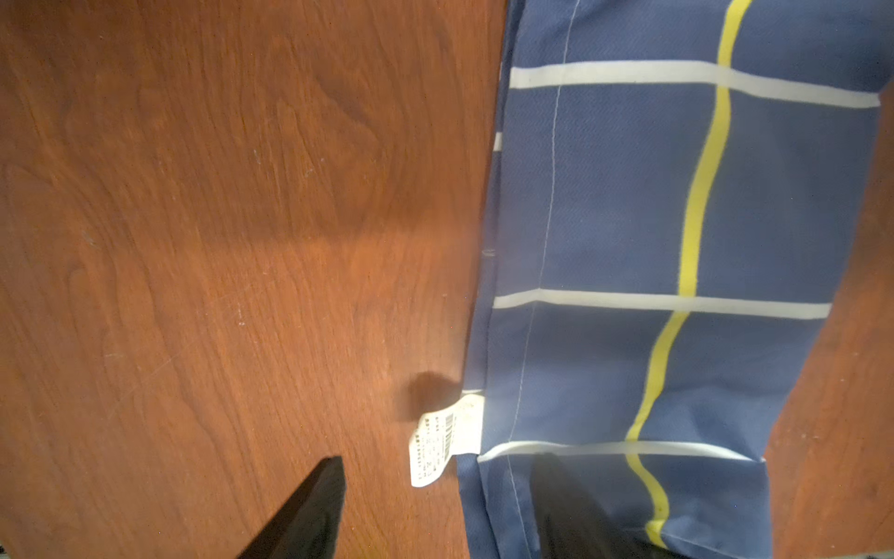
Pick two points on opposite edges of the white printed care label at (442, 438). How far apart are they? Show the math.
Real size: about 5.6 cm
Edges: (410, 459), (483, 414)
Apparent size = sqrt((483 - 410)^2 + (459 - 414)^2) = 86 px
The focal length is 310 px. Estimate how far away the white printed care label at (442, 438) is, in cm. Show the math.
Depth = focal length * real size / apparent size = 310 * 5.6 / 86 = 20.2 cm
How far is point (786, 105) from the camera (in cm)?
15.9
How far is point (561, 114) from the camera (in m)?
0.16
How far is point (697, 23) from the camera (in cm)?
14.9
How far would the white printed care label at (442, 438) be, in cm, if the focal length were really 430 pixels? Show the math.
Depth = focal length * real size / apparent size = 430 * 5.6 / 86 = 28.0 cm
